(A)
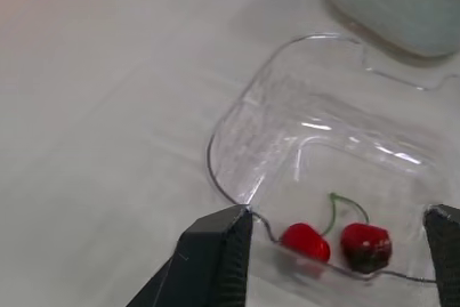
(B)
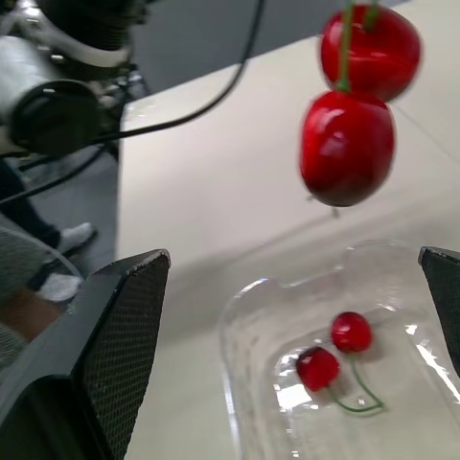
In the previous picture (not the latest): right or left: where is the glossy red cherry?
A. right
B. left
A

